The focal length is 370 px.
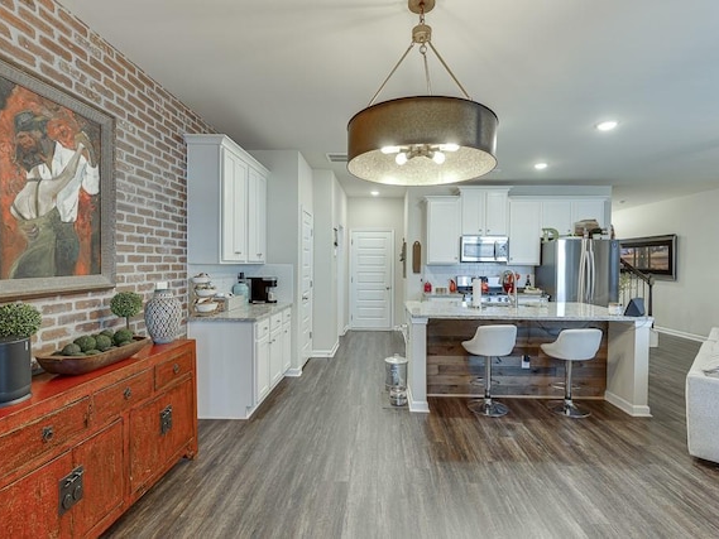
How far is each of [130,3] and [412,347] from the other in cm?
317

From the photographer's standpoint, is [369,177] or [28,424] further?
[369,177]

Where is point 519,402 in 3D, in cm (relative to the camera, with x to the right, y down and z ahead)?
(160, 132, 369)

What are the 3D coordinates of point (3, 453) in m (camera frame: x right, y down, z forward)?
(-1.25, 0.65, 1.34)

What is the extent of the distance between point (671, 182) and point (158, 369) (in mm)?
7359

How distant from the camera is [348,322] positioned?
7.36m

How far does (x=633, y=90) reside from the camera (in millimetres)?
2832

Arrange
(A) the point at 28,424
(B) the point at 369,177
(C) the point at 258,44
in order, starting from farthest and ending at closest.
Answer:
1. (C) the point at 258,44
2. (B) the point at 369,177
3. (A) the point at 28,424

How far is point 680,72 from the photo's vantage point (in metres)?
2.56

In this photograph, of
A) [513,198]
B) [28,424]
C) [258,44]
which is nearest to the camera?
[28,424]

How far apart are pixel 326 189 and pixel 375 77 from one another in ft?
9.25

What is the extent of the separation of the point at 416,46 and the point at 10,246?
240 centimetres

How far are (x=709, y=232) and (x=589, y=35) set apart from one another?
6.36 m

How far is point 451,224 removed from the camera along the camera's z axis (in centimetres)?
573

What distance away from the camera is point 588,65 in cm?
251

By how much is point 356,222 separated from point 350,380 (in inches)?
150

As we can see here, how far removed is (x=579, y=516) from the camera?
202 centimetres

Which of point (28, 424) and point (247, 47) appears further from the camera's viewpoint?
point (247, 47)

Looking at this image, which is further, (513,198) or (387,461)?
(513,198)

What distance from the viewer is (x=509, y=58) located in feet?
8.06

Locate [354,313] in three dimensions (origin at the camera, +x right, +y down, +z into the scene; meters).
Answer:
(-0.09, 0.88, 7.44)

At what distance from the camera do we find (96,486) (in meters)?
1.75

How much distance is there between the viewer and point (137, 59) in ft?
8.46
